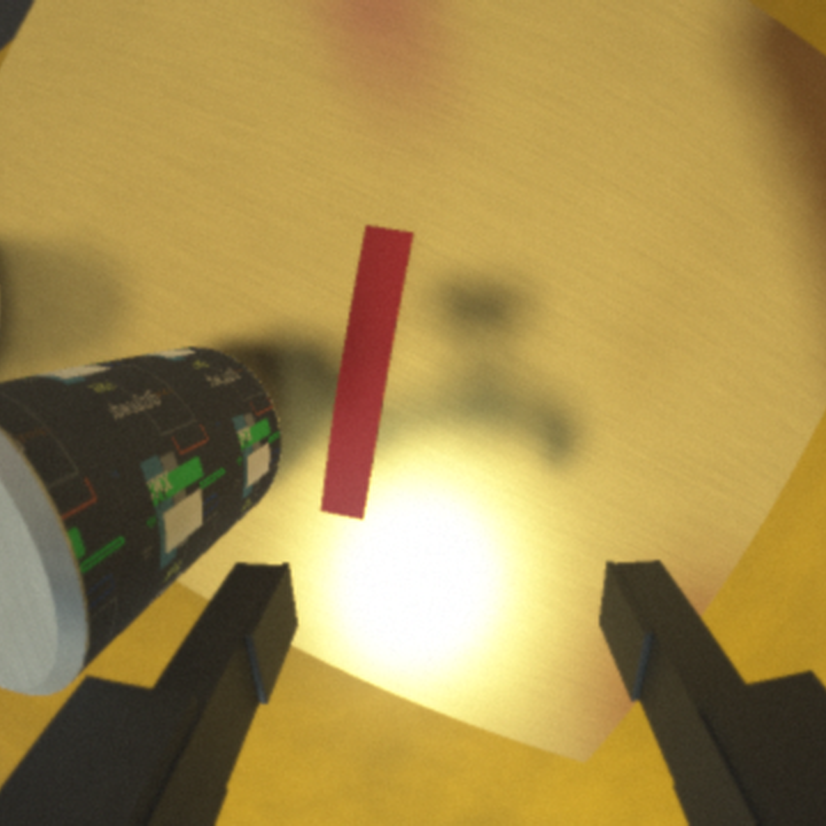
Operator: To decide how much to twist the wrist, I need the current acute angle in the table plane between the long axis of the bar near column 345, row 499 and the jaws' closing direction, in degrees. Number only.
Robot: 79
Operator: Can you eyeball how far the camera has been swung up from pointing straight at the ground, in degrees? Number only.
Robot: 12
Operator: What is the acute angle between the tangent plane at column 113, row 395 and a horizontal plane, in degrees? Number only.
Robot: 90
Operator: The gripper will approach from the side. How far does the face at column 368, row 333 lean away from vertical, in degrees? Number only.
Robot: 90
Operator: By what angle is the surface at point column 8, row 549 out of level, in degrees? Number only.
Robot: 0
